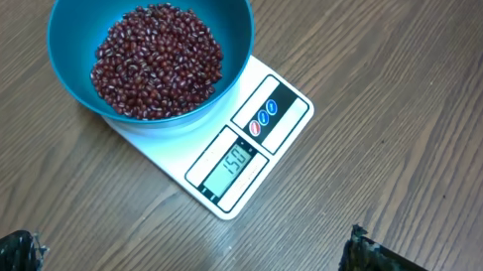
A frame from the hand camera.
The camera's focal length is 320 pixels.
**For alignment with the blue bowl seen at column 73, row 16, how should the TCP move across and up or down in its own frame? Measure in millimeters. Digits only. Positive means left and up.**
[106, 43]

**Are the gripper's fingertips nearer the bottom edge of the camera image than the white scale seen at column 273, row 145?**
yes

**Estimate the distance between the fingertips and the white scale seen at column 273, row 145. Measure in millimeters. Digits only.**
238

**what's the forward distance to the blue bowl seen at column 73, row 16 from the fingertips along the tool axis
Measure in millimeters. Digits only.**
230

